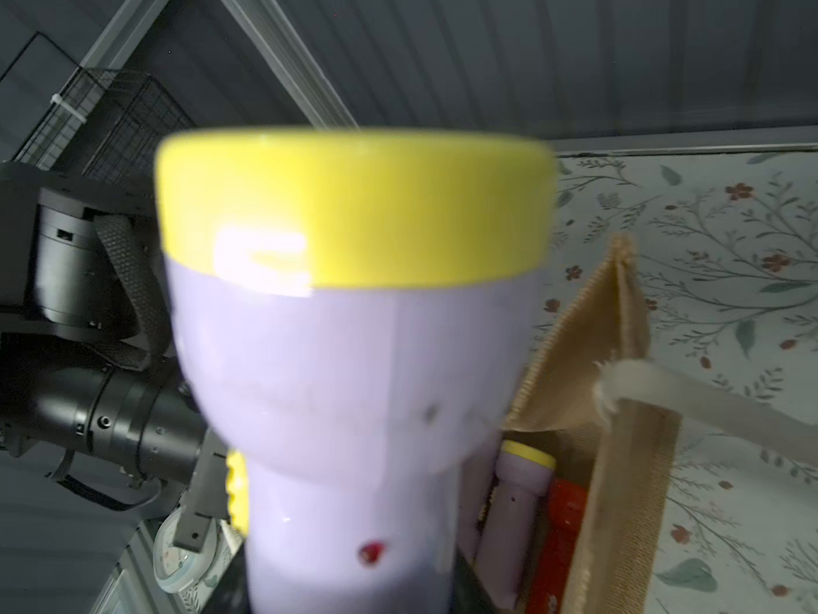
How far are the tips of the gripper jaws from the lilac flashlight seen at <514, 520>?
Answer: The distance separating the lilac flashlight seen at <514, 520> from the fingertips is 28.7 centimetres.
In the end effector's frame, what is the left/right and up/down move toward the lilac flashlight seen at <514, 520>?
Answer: In the tool frame, pointing the fingers straight at the lilac flashlight seen at <514, 520> calls for a shift of 13.3 centimetres right and 19.2 centimetres down.
